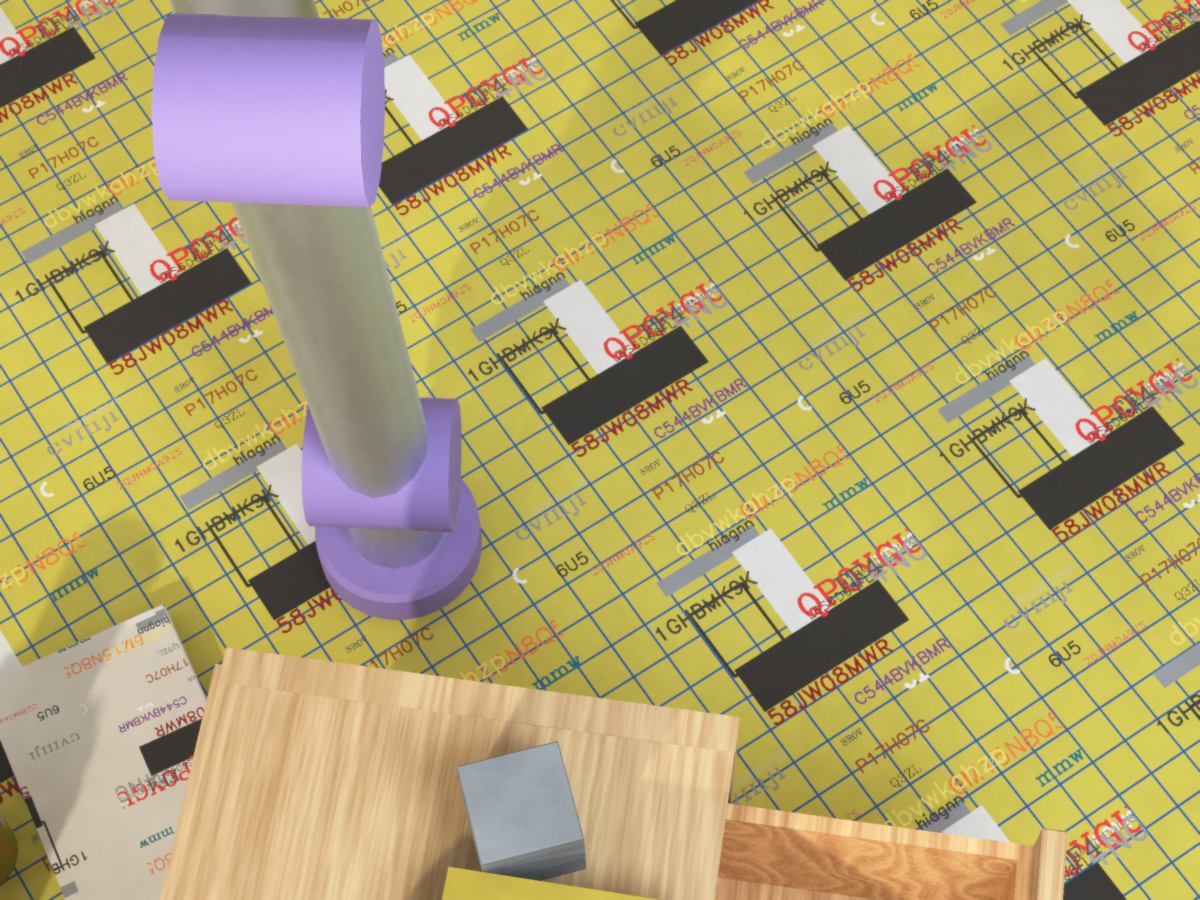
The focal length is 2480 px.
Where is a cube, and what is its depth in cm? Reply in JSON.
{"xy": [523, 814], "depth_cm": 111.3}
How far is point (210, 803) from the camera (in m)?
1.167
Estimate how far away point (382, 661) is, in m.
1.526
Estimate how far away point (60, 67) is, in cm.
172.7
